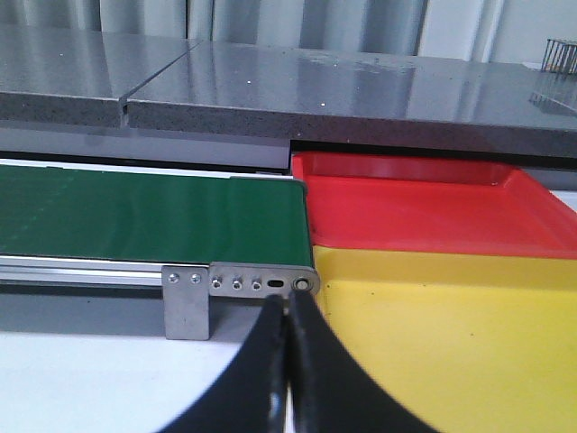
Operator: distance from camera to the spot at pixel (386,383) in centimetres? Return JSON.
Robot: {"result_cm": 31.8}
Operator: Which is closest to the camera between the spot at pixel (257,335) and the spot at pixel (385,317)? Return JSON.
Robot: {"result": "spot at pixel (257,335)"}
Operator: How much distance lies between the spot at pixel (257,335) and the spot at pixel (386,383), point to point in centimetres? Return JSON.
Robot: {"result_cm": 26.0}
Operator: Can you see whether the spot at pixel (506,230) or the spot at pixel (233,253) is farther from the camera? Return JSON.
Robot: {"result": "spot at pixel (506,230)"}
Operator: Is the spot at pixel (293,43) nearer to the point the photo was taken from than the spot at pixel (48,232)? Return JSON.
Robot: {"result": false}
